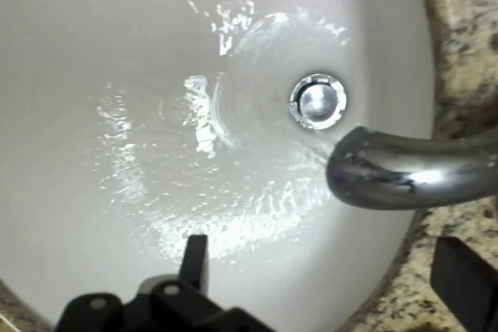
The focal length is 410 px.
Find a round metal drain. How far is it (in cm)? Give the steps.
Position in the image: (317, 101)
Endpoints: (289, 101), (346, 101)
Apparent size = 346 − 289 = 57 px
Physical size ≈ 5.5 cm
Depth = focal length × physical size ÷ apparent size = 410 × 5.5 ÷ 57 = 39.6 cm
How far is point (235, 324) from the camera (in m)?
0.09
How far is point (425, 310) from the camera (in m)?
0.31
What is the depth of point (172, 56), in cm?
36.8
